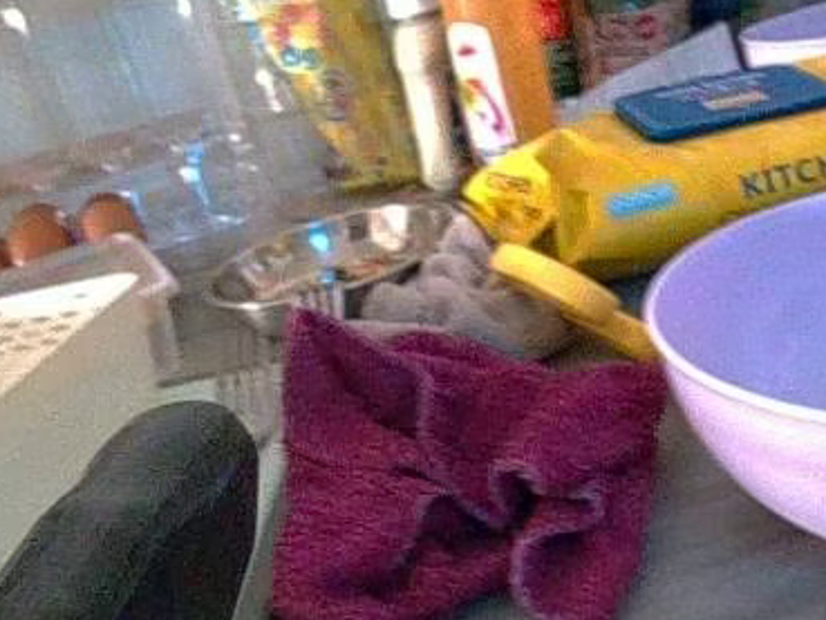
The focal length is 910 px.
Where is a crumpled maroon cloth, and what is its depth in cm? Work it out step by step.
Pixel: (455, 482)
Opposite edges: (285, 483), (646, 539)
Size in the image = √((646 − 285)² + (539 − 483)²) = 365 px
Real size ≈ 10.0 cm
Depth = focal length × real size / size in the image = 910 × 10.0 / 365 = 24.9 cm
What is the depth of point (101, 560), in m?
0.067
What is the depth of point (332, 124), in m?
0.614
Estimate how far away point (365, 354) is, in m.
0.265
